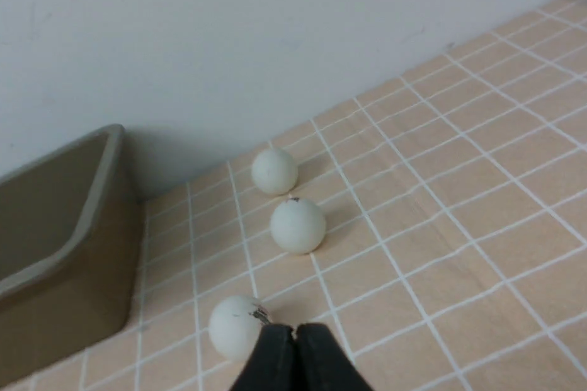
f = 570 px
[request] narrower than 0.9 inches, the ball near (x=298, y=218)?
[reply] nope
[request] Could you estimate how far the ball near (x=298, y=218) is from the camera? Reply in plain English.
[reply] The scene depth at the ball near (x=298, y=218) is 15.4 inches.
